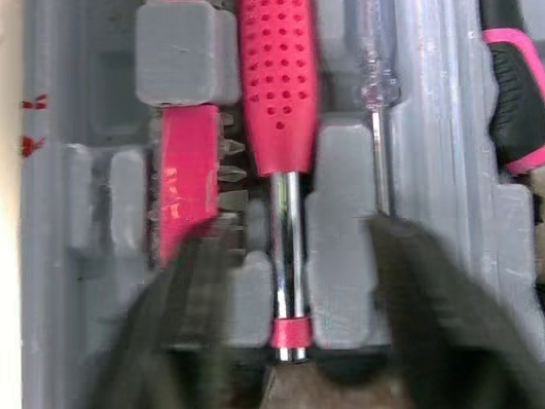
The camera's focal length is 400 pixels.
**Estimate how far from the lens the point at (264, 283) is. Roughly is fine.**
About 4 in

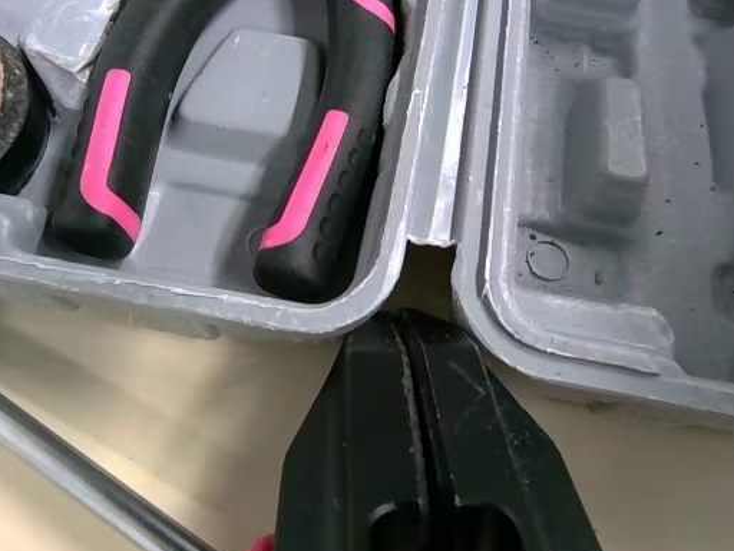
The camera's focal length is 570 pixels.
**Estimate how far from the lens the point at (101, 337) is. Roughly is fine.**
About 4 in

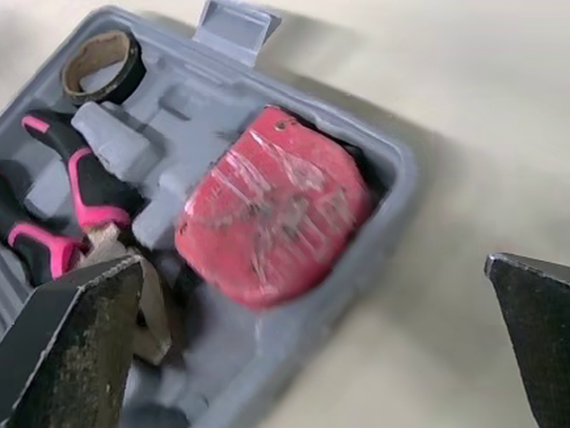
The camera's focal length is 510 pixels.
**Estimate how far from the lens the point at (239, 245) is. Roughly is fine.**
About 6 in

